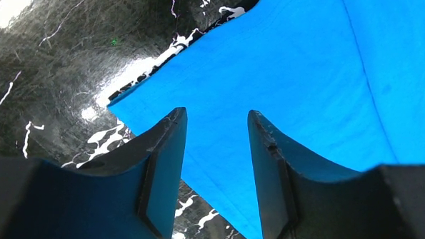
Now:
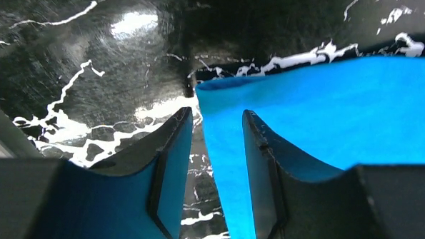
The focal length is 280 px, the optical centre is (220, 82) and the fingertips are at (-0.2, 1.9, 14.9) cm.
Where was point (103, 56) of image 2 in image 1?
[37, 115]
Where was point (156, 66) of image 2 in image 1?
[75, 105]
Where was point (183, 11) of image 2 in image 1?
[70, 61]
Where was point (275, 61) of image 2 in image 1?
[151, 64]
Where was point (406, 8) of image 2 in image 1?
out of view
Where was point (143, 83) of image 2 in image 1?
[74, 120]
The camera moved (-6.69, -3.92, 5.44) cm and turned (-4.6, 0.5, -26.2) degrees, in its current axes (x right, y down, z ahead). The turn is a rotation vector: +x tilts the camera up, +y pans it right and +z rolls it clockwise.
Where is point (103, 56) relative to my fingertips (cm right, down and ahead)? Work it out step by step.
Same point in image 1: (37, 115)
Lens distortion: small
Without the rotation = (37, 115) rotated by (4.6, -0.5, 26.2) degrees = (42, 8)
Disparity in x = 42 - 103 = -61 px
Pixels from centre = 42 - 220 = -178 px
Depth = (focal length × move right - pixels from centre × move ahead) / disparity = (280 × (-6.69) - (-178) × 5.44) / (-61) = (-1873.2 - (-968.32)) / (-61) = -904.88 / (-61) = 14.8 cm
Right of the camera = (x - centre x) × depth / focal length = (103 - 220) × 14.8 / 280 = -6.2 cm
Down from the camera = (y - centre y) × depth / focal length = (56 - 82) × 14.8 / 280 = -1.4 cm
From the fingertips = (right, down, depth) - fingertips = (-6.2, -1.4, 14.8) - (-0.2, 1.9, 14.9) = (-6.0, -3.3, -0.1) cm
If I closed now, would that point be between the fingertips? no
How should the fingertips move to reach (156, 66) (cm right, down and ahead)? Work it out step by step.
Same point in image 1: (75, 105)
Lens distortion: small
Without the rotation = (75, 105) rotated by (4.6, -0.5, 26.2) degrees = (81, 16)
Disparity in x = 81 - 156 = -75 px
Pixels from centre = 81 - 220 = -139 px
Depth = (focal length × move right - pixels from centre × move ahead) / disparity = (280 × (-6.69) - (-139) × 5.44) / (-75) = (-1873.2 - (-756.16)) / (-75) = -1117.04 / (-75) = 14.9 cm
Right of the camera = (x - centre x) × depth / focal length = (156 - 220) × 14.9 / 280 = -3.4 cm
Down from the camera = (y - centre y) × depth / focal length = (66 - 82) × 14.9 / 280 = -0.9 cm
From the fingertips = (right, down, depth) - fingertips = (-3.4, -0.9, 14.9) - (-0.2, 1.9, 14.9) = (-3.2, -2.8, 0.0) cm
If I closed now, would that point be between the fingertips? no
